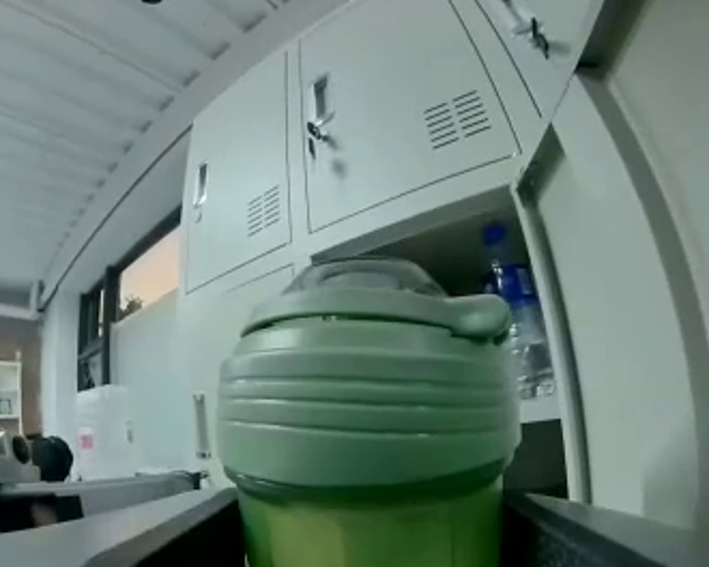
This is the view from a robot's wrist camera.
the surface at [213, 398] range from camera: 452 mm
estimated depth of the translucent shaker cup at [372, 518]: 51 mm
direct distance the translucent shaker cup at [372, 518]–the surface at [443, 525]: 15 mm
the surface at [443, 525] camera depth: 53 mm
